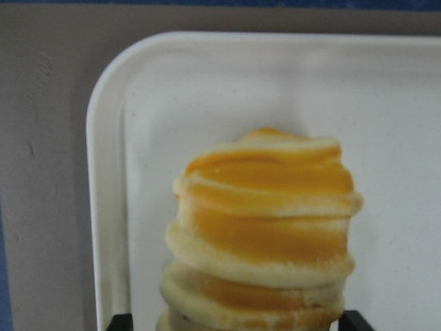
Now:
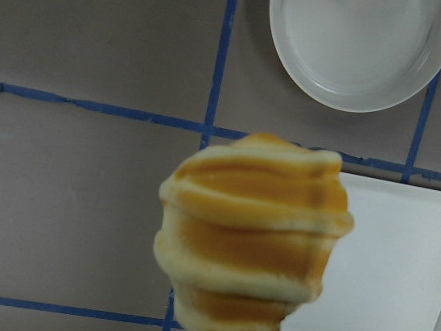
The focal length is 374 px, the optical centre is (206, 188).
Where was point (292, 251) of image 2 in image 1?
moved
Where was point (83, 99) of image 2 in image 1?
out of view
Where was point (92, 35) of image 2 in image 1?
out of view
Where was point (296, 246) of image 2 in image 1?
moved
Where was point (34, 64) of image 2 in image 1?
out of view
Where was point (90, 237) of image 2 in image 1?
out of view
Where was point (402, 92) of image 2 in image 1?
out of view
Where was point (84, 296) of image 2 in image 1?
out of view
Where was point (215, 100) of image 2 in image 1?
out of view
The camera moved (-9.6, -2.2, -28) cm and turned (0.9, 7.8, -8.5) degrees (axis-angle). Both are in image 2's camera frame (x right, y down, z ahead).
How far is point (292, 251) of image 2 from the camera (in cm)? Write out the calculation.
Match in image 1: it moved, so can't triangulate
Estimated depth: about 10.7 cm
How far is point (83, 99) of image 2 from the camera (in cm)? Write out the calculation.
Match in image 1: out of view, so can't triangulate
Estimated depth: about 38.7 cm
